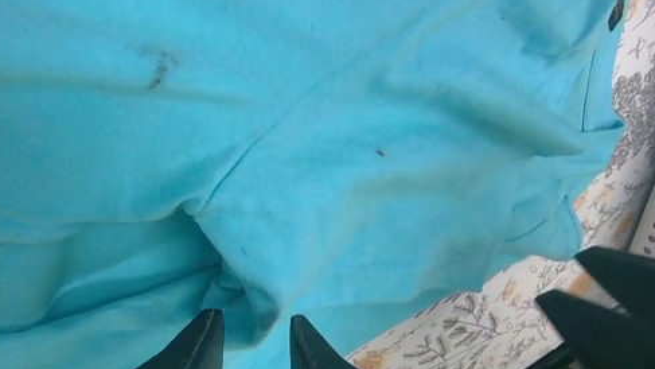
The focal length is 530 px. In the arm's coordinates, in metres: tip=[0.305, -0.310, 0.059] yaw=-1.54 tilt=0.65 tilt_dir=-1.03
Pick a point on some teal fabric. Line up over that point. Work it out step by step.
Teal fabric: pixel (108, 133)
Going straight down, the gripper lands at: (189, 260)
Error right in the picture ≈ -0.023 m
Error up in the picture ≈ 0.051 m
Picture right, in the arm's axes = (cos(yaw), sin(yaw)) = (cos(-1.54), sin(-1.54)) = (0.031, -1.000)
Picture up, in the arm's axes = (-sin(yaw), cos(yaw)) = (1.000, 0.031)
Move = error right × picture right + error up × picture up = -0.023 × (0.031, -1.000) + 0.051 × (1.000, 0.031) = (0.050, 0.025) m
New position = tip + move = (0.305, -0.310) + (0.050, 0.025) = (0.355, -0.285) m
Length of the move = √(0.050² + 0.025²) = 0.056 m
Already lined up (within 0.02 m)? 0.056 ≥ 0.02, so no
